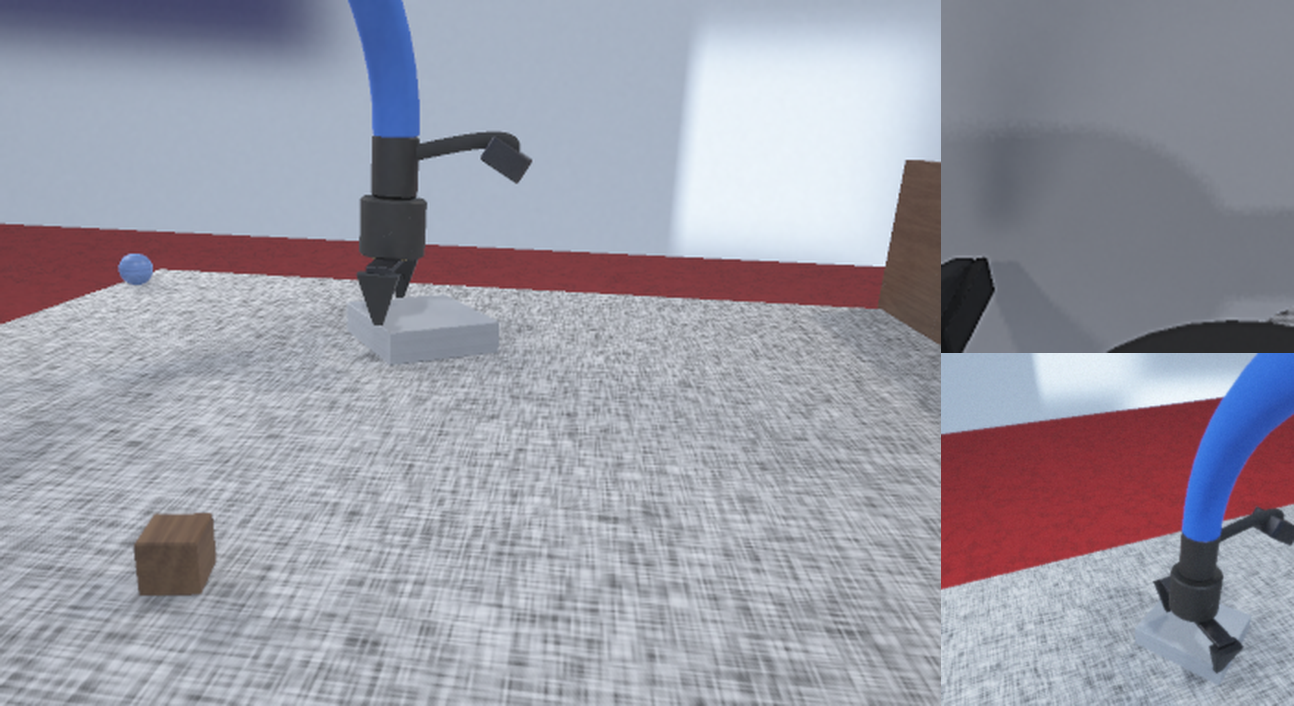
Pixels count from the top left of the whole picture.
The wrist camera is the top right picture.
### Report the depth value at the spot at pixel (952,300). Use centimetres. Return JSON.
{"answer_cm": 15.5}

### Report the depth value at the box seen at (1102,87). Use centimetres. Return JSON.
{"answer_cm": 15.1}

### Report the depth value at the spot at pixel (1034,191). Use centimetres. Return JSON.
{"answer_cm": 16.5}

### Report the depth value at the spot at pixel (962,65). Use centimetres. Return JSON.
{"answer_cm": 15.3}

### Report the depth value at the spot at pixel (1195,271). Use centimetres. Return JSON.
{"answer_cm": 16.9}

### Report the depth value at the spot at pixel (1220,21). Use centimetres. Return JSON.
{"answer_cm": 14.0}

